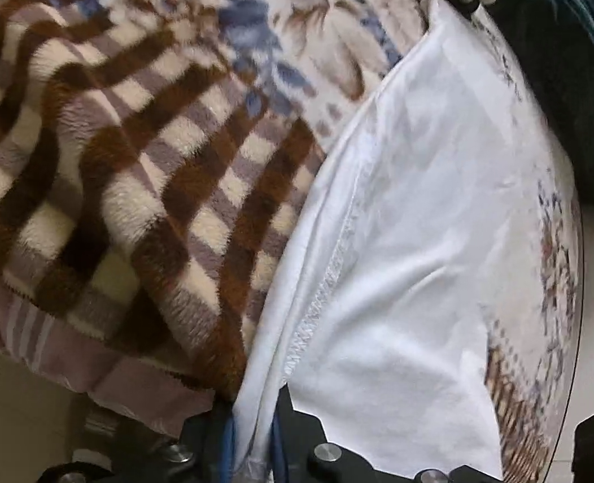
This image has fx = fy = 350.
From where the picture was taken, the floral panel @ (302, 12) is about 8.0 in away.
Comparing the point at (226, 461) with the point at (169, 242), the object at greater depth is the point at (169, 242).
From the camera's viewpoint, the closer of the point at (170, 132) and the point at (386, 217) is the point at (170, 132).
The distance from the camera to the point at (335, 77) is 8.1 in.
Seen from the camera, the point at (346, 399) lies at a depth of 6.6 in.
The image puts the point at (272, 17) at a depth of 7.3 in.
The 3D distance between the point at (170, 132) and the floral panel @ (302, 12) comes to 5.7 in.
